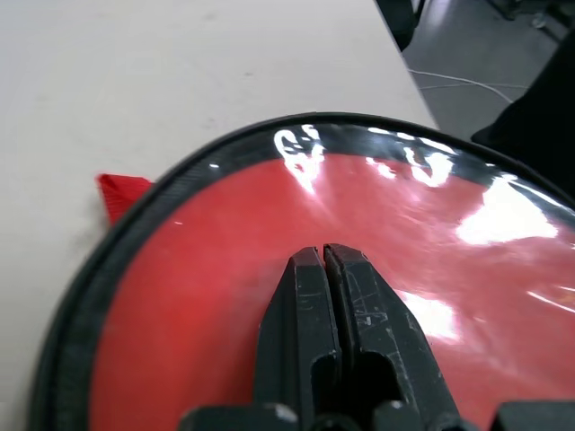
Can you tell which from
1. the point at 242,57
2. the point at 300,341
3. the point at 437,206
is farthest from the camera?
the point at 242,57

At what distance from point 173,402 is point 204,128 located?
0.375 feet

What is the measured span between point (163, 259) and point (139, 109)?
89mm

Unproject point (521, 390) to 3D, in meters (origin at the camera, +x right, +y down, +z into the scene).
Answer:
(0.068, 0.050, 0.101)

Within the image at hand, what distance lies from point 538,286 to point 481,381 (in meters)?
0.043

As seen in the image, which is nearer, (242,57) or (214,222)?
(214,222)

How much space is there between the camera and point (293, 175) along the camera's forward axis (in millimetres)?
138

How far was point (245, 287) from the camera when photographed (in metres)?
0.110

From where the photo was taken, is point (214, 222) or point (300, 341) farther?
point (214, 222)

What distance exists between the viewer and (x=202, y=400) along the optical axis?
0.090 m

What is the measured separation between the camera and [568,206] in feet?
0.451

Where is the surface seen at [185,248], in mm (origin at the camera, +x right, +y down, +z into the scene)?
(-32, 10, 114)

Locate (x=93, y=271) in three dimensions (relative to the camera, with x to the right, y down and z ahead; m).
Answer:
(-0.057, 0.016, 0.103)

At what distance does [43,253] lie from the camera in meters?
0.117

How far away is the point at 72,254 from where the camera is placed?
0.389ft

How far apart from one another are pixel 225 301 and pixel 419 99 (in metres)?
0.151

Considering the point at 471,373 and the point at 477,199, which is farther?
the point at 477,199

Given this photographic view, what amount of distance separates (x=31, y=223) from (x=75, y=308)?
1.88 inches

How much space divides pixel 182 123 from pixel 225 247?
75 millimetres

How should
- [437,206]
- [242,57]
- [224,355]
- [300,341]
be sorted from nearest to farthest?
[300,341] < [224,355] < [437,206] < [242,57]

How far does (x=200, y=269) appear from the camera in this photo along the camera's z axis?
0.111 meters

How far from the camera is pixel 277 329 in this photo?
6.8cm

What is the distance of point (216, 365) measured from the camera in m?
0.095
